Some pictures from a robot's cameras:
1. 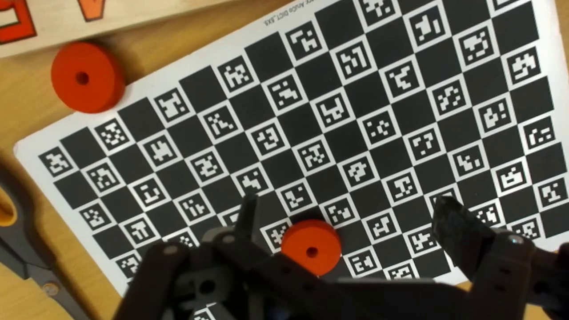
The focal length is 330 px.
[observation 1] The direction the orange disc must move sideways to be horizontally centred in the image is right.
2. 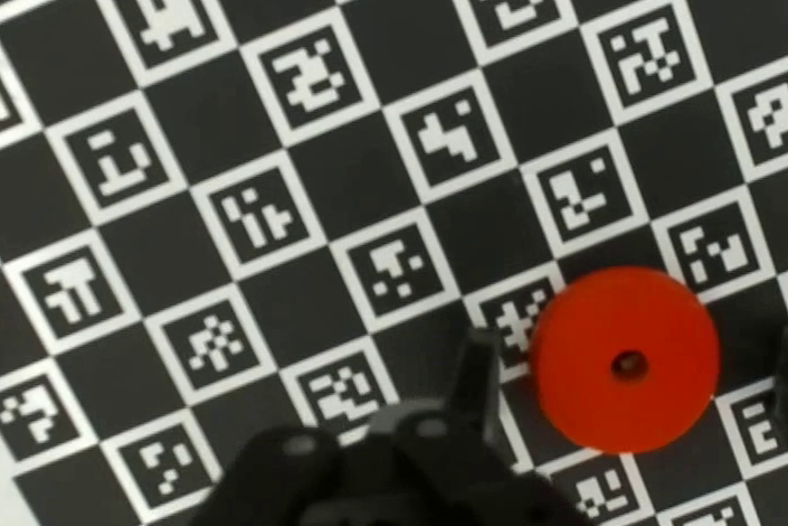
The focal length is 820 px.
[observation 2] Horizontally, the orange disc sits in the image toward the right.
